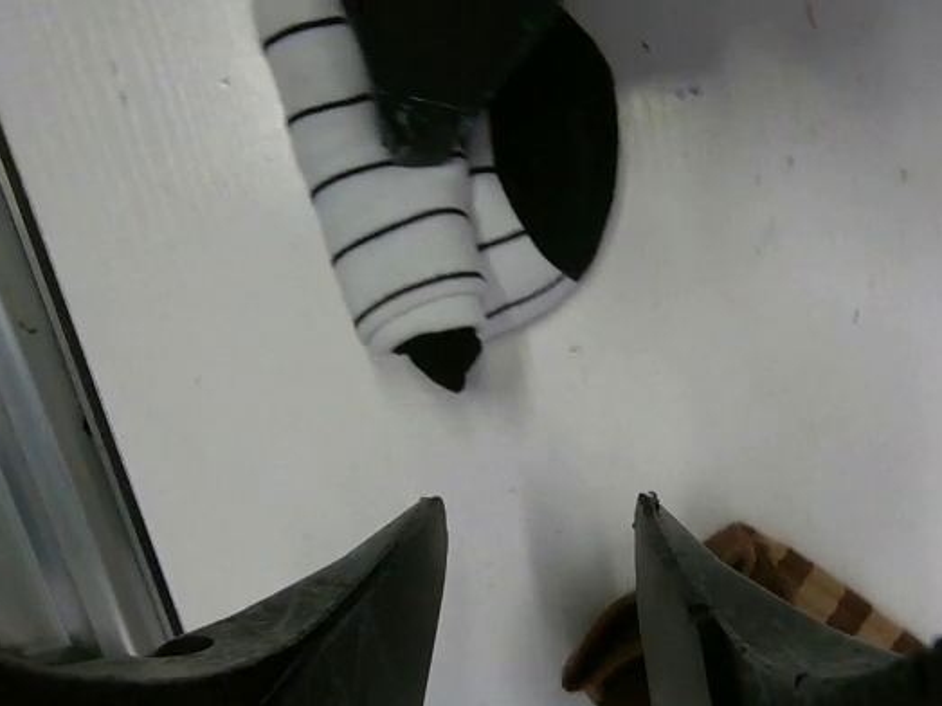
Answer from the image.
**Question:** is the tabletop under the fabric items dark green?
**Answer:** No, it's white.

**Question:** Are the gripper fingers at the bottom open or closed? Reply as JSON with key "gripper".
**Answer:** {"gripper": "open"}

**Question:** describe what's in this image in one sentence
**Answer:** A wrist-camera view of a white surface with a folded white fabric item with black stripes and a black patch, probably a sock, partly behind a dark object, a brown and tan striped fabric item at lower right, and dark gripper fingers at the bottom.

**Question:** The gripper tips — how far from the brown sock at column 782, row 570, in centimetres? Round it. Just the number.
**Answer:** 10

